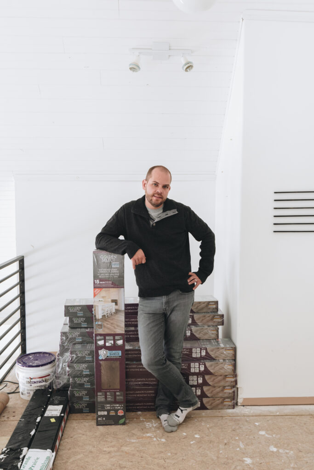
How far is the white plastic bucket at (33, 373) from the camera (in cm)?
227.9
